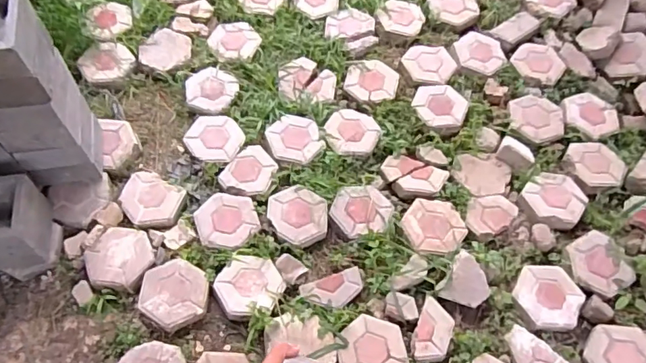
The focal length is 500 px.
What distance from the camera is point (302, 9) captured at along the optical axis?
6.547ft

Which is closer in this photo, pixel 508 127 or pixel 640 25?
pixel 508 127

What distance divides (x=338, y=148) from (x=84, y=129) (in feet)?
2.698

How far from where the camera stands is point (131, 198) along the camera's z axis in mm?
1571

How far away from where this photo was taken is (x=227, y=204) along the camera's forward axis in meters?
1.606

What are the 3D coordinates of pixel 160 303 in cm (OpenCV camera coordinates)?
(-47.3, 35.8, 140.6)

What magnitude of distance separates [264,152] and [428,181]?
22.31 inches

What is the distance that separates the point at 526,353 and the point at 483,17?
130.2 centimetres

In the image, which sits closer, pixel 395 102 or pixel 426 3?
pixel 395 102

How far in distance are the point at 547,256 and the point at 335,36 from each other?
1096 mm

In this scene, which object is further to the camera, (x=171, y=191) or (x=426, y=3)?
(x=426, y=3)

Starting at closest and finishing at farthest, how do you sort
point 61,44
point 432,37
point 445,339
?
1. point 445,339
2. point 61,44
3. point 432,37

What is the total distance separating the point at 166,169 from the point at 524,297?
122.3 centimetres

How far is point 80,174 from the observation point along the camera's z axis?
5.024 feet

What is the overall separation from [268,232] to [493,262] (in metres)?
0.708

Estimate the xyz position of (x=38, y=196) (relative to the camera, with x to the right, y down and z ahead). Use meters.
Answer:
(-0.829, 0.044, 1.410)

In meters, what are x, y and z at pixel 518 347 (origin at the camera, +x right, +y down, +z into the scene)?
(0.574, 0.492, 1.472)

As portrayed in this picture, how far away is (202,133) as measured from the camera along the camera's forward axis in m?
1.734

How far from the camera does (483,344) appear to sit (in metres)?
1.475

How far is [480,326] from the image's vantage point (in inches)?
59.52

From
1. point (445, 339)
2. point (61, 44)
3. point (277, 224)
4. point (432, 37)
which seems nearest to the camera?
point (445, 339)

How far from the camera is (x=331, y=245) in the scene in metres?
1.594

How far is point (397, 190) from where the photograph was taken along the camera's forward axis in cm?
170.6
